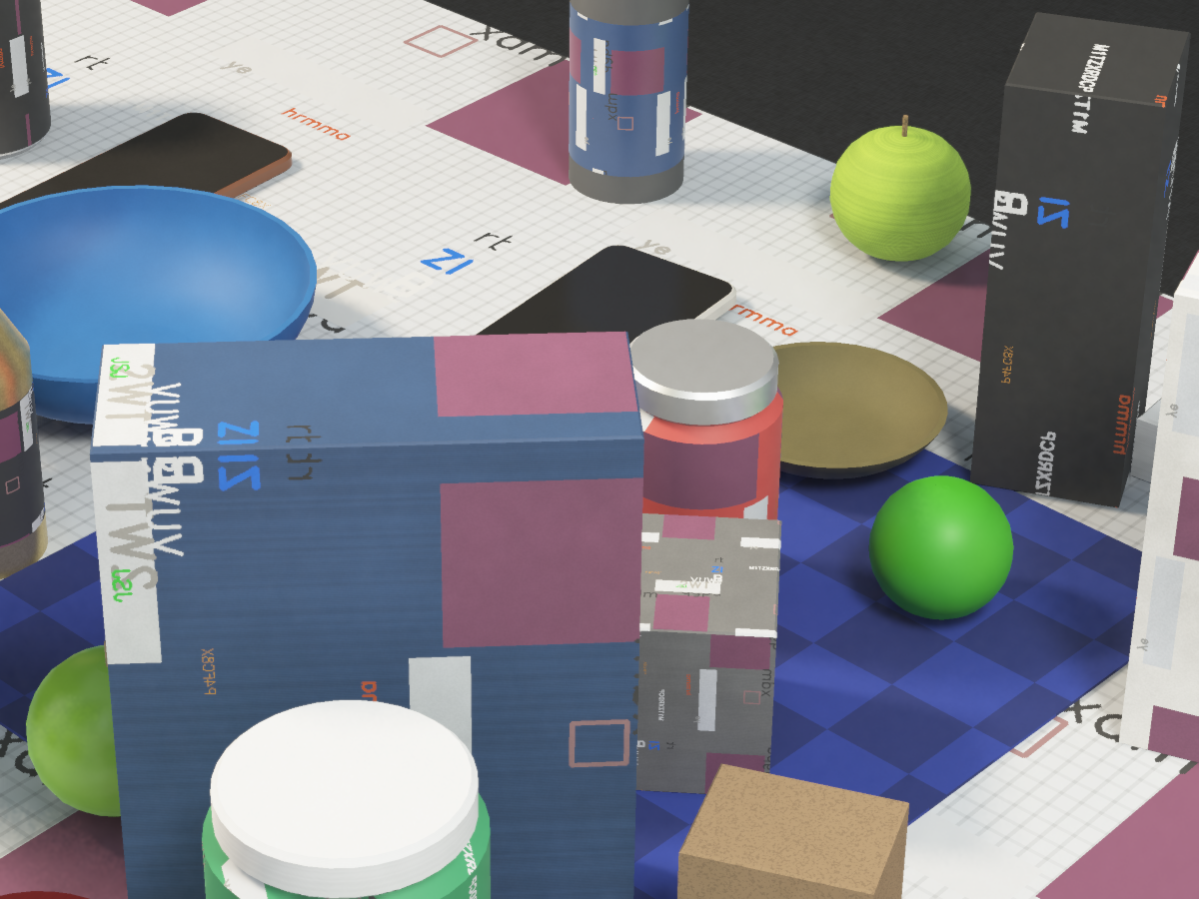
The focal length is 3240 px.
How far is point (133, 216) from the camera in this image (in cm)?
149.4

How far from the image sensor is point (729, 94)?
10.207ft

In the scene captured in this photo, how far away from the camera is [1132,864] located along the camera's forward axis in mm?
1165

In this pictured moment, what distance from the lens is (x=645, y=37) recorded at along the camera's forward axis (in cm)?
153.4

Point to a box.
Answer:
(1076, 255)

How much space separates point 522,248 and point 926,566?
36.0 cm

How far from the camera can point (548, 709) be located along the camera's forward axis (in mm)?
1045

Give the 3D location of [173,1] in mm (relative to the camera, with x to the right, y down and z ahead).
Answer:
(-233, -245, 1771)

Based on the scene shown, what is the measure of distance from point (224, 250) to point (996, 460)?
373mm

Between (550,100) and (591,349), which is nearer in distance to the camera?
(591,349)

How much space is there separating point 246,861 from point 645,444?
344mm

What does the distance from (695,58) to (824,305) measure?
5.596 feet

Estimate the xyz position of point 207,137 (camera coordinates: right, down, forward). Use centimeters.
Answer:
(-19.6, -15.6, 161.8)

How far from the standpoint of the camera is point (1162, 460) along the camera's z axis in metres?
1.155

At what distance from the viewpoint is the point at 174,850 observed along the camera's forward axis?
1.065 meters

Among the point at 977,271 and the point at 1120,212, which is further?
the point at 977,271

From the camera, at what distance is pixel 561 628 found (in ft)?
3.373

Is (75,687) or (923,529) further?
(923,529)
